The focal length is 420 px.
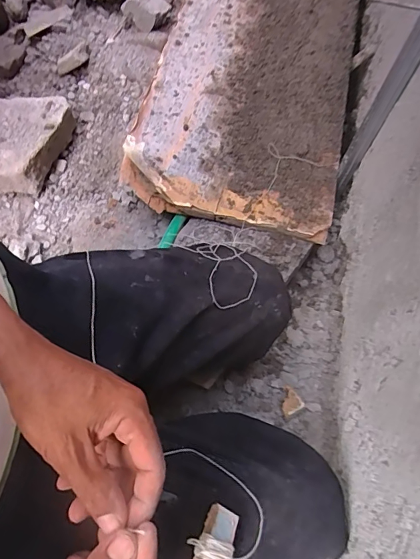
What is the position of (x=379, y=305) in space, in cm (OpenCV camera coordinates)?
(18.5, 2.6, 48.1)

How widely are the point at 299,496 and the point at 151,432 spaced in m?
0.190

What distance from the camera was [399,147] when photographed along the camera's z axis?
1.721 feet

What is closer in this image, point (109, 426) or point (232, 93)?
point (109, 426)

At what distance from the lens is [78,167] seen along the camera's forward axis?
0.854 meters

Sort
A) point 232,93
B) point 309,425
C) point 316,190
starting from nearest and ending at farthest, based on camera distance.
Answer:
point 309,425 → point 316,190 → point 232,93

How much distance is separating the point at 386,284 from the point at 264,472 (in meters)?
0.235

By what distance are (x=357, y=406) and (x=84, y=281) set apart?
327 mm

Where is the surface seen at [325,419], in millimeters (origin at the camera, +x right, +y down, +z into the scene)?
(155, 189, 604)

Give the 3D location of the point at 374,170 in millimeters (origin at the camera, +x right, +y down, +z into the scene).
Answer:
(236, -160, 613)

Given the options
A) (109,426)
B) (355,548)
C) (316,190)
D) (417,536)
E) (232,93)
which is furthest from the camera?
(232,93)

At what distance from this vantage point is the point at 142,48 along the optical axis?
0.957 m

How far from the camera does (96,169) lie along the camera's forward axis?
33.55 inches

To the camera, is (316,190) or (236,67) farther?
(236,67)

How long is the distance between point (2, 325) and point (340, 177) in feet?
1.990

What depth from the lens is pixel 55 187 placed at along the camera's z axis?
832mm

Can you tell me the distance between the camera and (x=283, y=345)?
685 millimetres

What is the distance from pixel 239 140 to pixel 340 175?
189mm

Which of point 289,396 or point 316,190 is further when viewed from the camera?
point 316,190

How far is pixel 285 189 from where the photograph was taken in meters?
0.726

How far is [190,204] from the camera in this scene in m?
0.707

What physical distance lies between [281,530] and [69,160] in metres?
0.755

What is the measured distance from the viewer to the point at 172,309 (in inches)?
18.15
